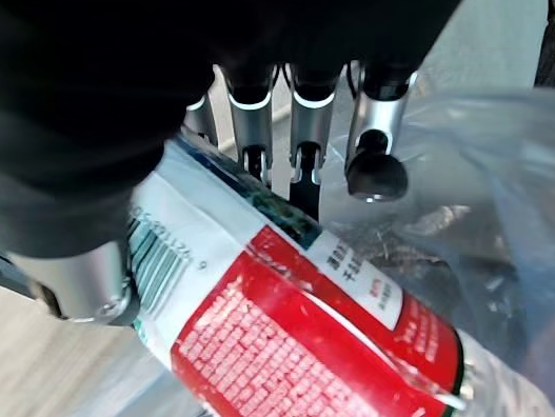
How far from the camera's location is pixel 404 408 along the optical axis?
75mm

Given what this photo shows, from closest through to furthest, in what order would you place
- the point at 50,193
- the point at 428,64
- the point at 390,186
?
the point at 50,193, the point at 390,186, the point at 428,64

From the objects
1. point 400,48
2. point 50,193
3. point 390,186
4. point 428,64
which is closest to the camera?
point 50,193

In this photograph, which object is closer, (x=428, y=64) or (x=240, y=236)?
(x=240, y=236)

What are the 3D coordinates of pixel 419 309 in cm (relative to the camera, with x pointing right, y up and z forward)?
(3.7, -2.7, 9.0)

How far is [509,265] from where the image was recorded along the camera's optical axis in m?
0.155

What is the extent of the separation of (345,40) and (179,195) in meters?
0.054

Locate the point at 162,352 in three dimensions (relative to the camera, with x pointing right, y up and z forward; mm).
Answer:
(-31, -38, 84)

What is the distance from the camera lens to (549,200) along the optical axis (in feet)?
0.568

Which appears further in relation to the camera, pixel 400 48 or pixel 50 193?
pixel 400 48

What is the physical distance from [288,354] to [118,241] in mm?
47

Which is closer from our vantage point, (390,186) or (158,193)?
(158,193)

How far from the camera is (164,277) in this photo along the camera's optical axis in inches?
3.32

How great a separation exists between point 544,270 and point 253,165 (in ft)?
0.401

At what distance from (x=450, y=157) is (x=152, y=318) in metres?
0.208

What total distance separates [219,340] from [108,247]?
0.035 meters

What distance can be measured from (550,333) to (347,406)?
0.100 meters

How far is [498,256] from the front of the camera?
163 millimetres

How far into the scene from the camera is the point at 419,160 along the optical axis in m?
0.224

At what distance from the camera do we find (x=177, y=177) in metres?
0.093

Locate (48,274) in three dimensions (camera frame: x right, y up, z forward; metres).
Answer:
(-0.046, -0.013, 0.063)

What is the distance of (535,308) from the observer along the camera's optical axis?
0.142 metres

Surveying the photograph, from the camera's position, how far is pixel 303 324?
0.078 metres
